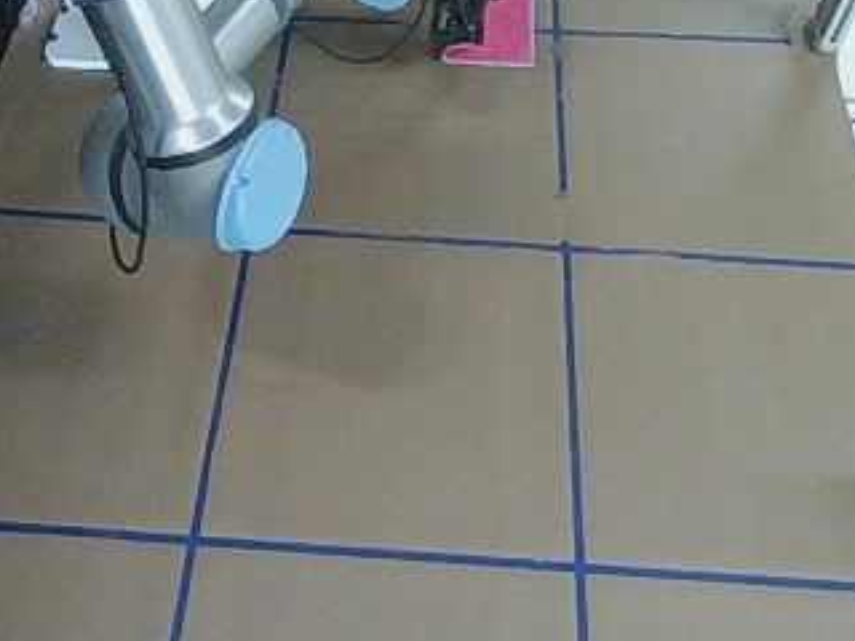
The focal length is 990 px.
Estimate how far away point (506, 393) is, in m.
1.120
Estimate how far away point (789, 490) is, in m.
1.058
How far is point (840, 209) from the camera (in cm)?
127.5
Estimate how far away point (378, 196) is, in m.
1.286
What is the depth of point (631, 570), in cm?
100.6
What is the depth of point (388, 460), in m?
1.075
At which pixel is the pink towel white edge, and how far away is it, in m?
(508, 41), 1.435 m
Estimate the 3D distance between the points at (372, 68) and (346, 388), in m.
0.516
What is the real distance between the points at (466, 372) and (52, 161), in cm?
62.3
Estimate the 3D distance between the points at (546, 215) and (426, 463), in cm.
38.0
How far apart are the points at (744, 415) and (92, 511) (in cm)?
72.3
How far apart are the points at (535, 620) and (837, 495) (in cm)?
35.8
